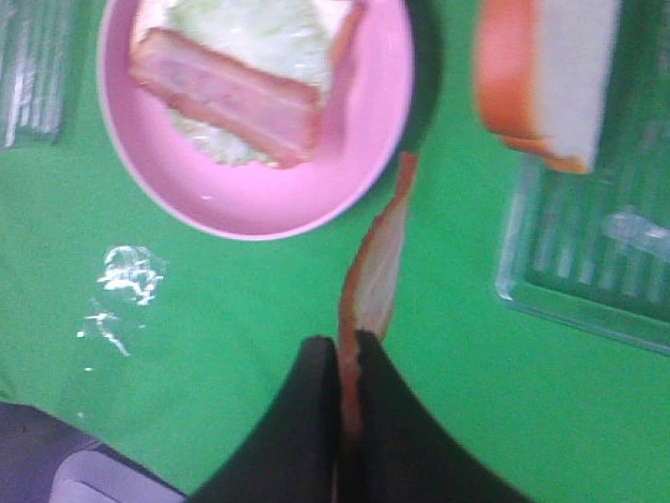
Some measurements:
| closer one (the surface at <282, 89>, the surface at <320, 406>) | the surface at <320, 406> |
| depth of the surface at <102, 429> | 459 mm |
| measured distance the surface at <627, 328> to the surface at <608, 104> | 116 mm |
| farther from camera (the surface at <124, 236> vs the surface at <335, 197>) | the surface at <124, 236> |
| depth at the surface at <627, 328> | 327 mm |
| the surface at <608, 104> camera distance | 318 mm |
